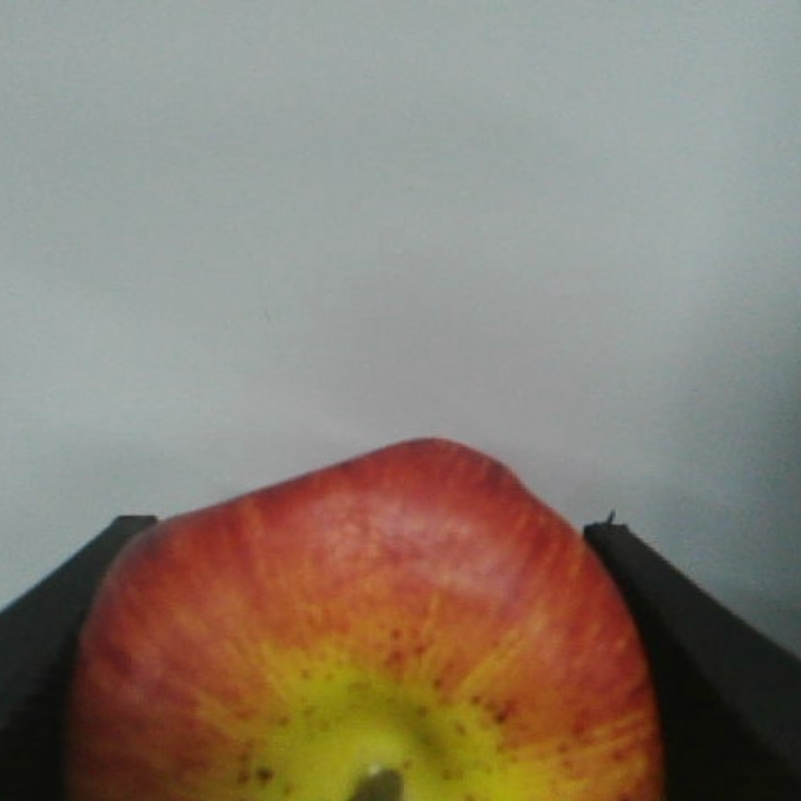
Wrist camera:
Operator: Straight-line distance, gripper fingertips to the apple seen at (386,626) in cm? Roughly is fine.
Robot: 4 cm.
